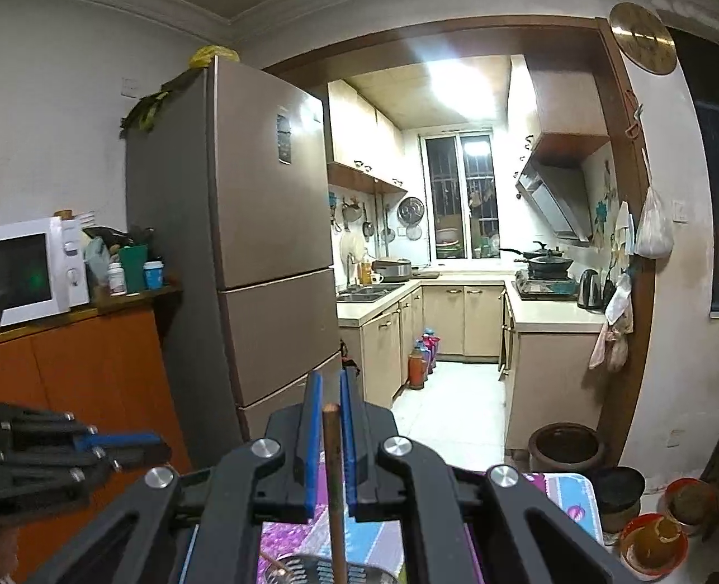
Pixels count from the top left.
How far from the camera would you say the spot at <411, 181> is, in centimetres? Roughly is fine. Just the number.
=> 341
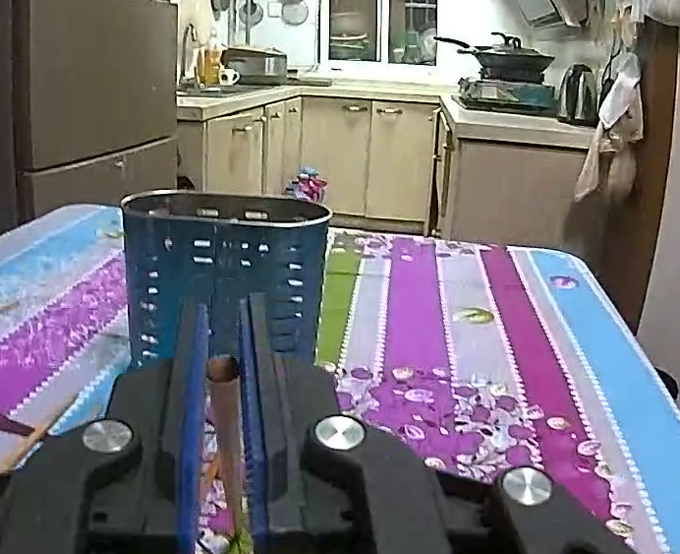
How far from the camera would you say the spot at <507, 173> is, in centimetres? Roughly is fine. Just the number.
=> 177
